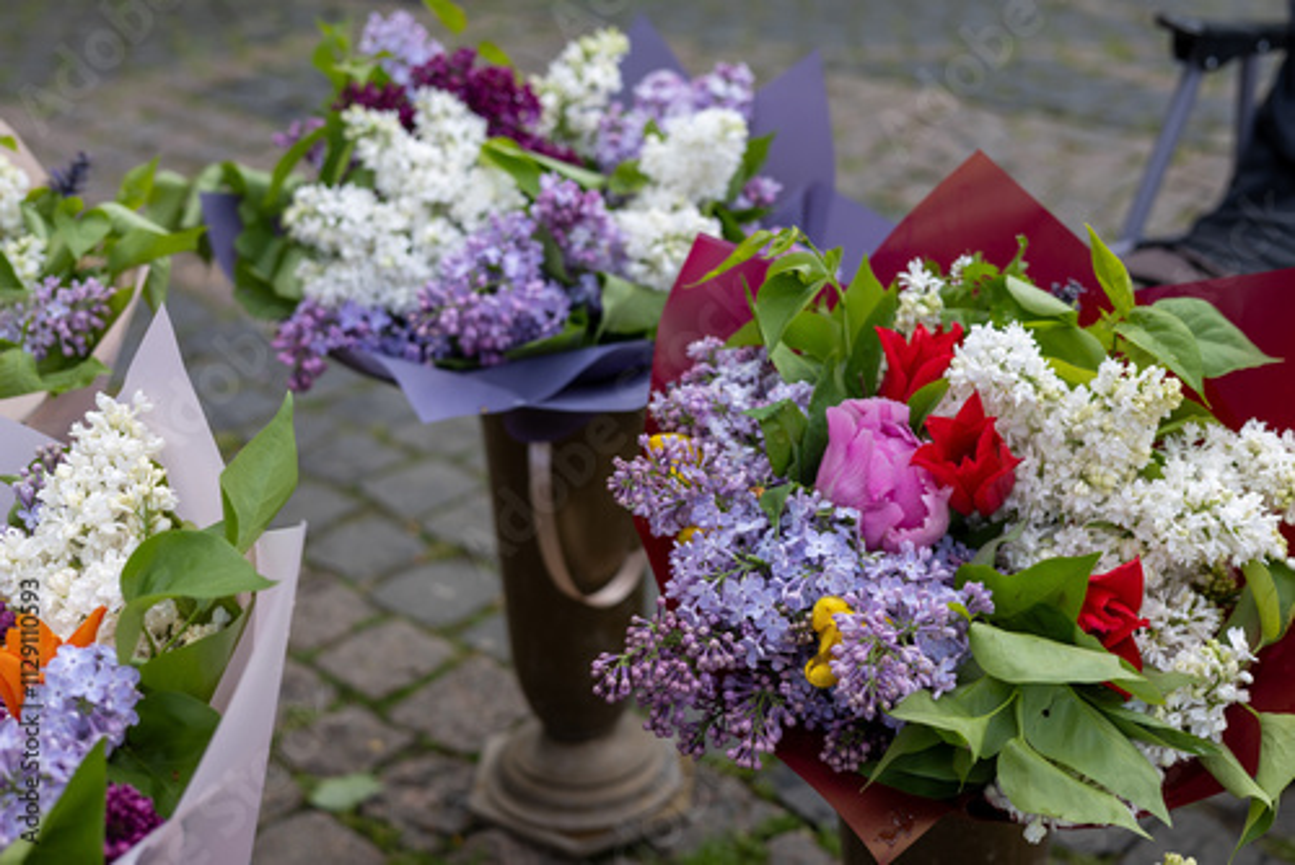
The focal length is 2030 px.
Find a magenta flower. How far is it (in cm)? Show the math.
Location: (881, 475)
Edge pixels: (843, 402), (920, 545)
Size in pixels = √((920 - 843)² + (545 - 402)²) = 162 px
Physical size ≈ 7.3 cm
Distance from the camera = focal length × physical size / size in pixels = 2030 × 7.3 / 162 = 91.5 cm
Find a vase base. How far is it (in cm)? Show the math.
Location: (581, 788)
Edge pixels: (472, 788), (690, 788)
Size in pixels = 690 - 472 = 218 px
Physical size ≈ 16.4 cm
Distance from the camera = focal length × physical size / size in pixels = 2030 × 16.4 / 218 = 152.7 cm
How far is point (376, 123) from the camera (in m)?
1.226
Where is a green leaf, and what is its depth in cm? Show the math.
Location: (1052, 661)
Edge pixels: (969, 640), (1159, 692)
Size in pixels = √((1159 - 969)² + (692 - 640)²) = 197 px
Physical size ≈ 8.3 cm
Distance from the camera = focal length × physical size / size in pixels = 2030 × 8.3 / 197 = 85.5 cm
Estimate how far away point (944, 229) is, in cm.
104.6
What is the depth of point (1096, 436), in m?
0.895
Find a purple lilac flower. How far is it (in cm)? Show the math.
Location: (490, 99)
Edge pixels: (428, 60), (578, 159)
Size in pixels = √((578 - 428)² + (159 - 60)²) = 180 px
Physical size ≈ 11.5 cm
Distance from the camera = focal length × physical size / size in pixels = 2030 × 11.5 / 180 = 129.7 cm
